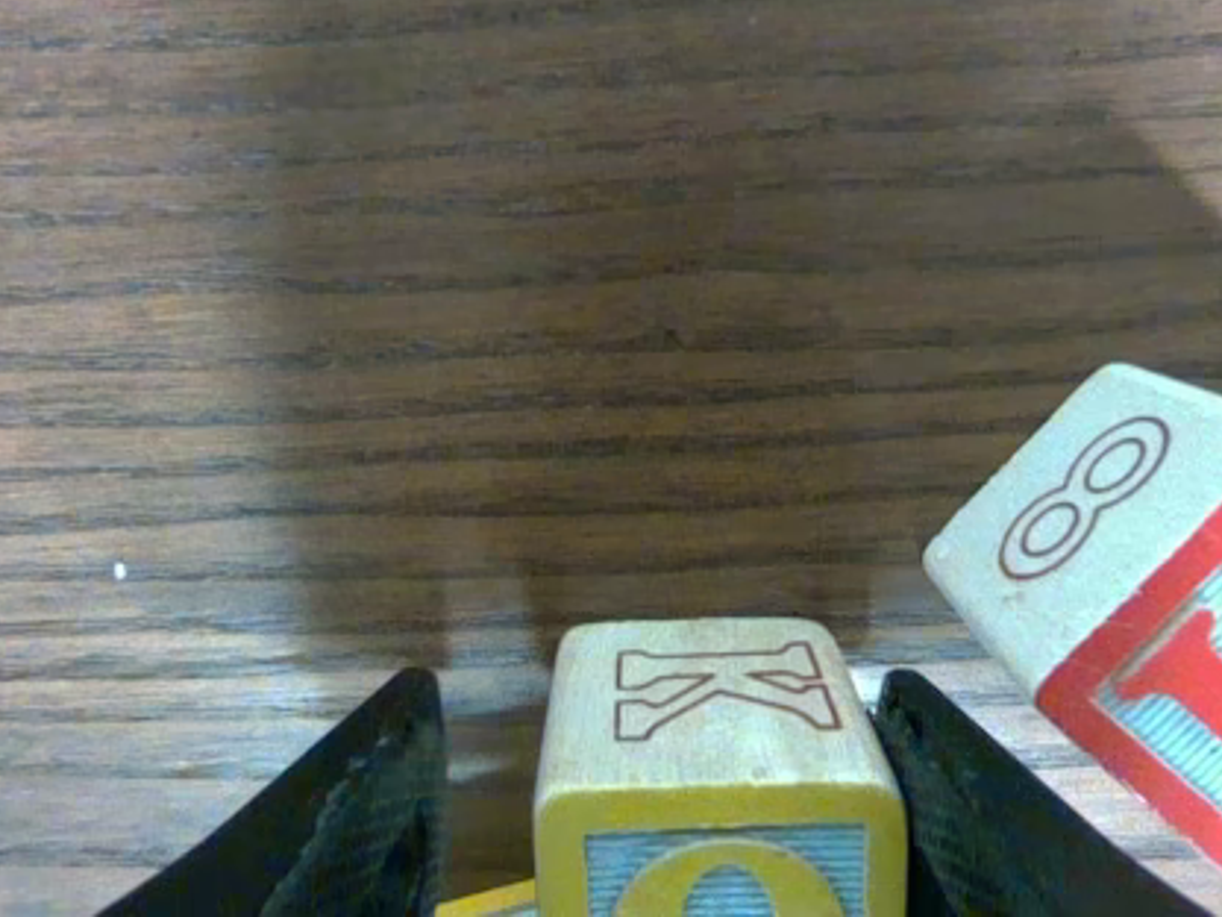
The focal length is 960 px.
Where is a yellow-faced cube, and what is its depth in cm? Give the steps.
Position in the image: (715, 783)
Endpoints: (541, 768), (888, 768)
Size in pixels = 888 − 541 = 347 px
Physical size ≈ 2.8 cm
Depth = focal length × physical size / size in pixels = 960 × 2.8 / 347 = 7.7 cm
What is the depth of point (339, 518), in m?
0.102
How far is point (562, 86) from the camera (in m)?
0.094
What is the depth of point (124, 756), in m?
0.107
